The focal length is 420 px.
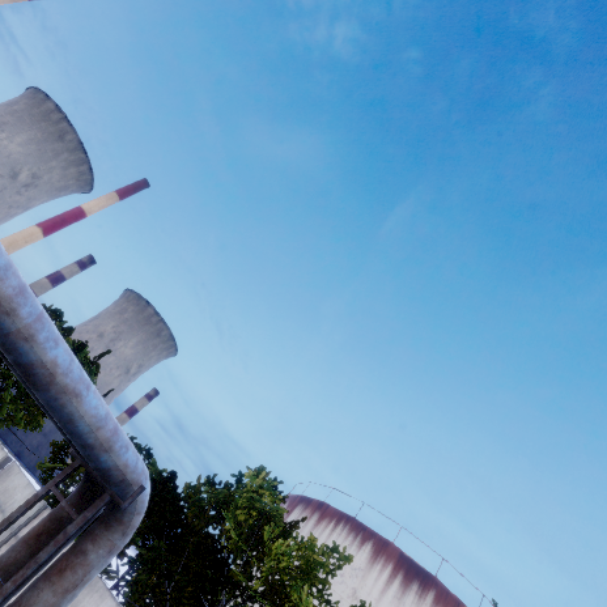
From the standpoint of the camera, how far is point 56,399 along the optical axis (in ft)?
17.3

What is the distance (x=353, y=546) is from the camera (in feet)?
232

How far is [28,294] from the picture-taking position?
4.74 meters

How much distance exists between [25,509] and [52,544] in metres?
0.93

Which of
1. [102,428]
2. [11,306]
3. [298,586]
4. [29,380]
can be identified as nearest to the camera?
[11,306]

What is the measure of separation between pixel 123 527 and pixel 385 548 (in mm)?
73612

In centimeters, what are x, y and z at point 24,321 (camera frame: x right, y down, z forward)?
(-308, 16, 471)

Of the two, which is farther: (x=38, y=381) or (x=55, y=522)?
(x=55, y=522)

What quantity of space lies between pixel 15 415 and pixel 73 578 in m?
19.2

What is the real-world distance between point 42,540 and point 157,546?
7176 millimetres

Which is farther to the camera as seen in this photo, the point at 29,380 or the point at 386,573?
the point at 386,573

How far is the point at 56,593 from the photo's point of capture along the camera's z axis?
6054 mm

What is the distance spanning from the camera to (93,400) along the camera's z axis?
18.5 ft

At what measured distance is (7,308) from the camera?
4.55 m

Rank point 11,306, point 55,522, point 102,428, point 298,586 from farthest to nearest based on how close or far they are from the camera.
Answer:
point 298,586 > point 55,522 > point 102,428 > point 11,306

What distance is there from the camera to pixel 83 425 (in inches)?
221

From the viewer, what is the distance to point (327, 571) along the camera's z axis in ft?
44.6

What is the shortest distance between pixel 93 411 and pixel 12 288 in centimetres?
196

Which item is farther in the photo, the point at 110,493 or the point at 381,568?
the point at 381,568

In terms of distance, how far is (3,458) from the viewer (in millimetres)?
14521

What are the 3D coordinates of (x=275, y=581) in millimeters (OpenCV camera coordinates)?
(-754, 7526, 12125)

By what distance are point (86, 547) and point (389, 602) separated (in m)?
72.1

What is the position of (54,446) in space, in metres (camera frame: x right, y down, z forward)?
(-11.53, 6.48, 20.17)
